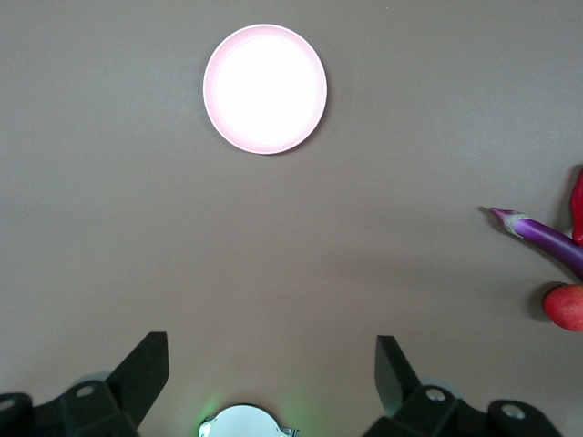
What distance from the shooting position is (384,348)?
0.14m

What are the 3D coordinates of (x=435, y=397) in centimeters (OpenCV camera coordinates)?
(4.2, 5.1, 10.3)

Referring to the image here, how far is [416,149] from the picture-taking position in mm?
594

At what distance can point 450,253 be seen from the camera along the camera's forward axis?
62.6 centimetres

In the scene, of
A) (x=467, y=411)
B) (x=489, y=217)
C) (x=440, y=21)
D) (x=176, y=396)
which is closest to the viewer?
(x=467, y=411)

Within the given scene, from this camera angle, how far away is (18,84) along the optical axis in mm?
600

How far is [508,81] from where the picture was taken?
0.57m

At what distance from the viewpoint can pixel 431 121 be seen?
58.4 cm

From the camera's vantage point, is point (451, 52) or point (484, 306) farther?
point (484, 306)

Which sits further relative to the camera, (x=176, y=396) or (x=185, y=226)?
(x=176, y=396)

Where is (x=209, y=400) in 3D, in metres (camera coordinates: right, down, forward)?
(-0.172, 0.358, 0.707)

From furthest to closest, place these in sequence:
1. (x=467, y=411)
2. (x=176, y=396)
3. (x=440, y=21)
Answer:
(x=176, y=396) > (x=440, y=21) > (x=467, y=411)

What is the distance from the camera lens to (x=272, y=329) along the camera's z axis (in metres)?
0.67

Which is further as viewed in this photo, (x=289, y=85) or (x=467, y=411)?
(x=289, y=85)

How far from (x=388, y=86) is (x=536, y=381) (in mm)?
617

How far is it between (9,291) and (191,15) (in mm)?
619

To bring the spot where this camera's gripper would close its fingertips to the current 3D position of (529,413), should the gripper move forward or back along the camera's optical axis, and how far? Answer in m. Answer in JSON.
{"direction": "back", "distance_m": 0.070}

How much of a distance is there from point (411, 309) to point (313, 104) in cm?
40.6

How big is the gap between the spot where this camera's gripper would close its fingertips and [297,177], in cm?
46.9

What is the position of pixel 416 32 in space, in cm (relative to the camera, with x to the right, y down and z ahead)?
(19.5, -30.4, 55.9)

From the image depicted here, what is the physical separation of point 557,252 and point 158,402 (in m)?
0.79

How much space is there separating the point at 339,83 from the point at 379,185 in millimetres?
182

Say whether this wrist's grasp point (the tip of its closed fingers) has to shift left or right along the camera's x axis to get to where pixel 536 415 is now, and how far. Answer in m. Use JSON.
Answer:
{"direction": "right", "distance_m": 0.076}

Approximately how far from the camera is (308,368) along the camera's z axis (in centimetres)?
68.2

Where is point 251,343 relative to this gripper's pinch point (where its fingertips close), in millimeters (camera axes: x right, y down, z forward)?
(-71, 171, 513)

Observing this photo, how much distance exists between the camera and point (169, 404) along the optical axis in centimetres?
71.3

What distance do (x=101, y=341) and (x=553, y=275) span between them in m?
0.86
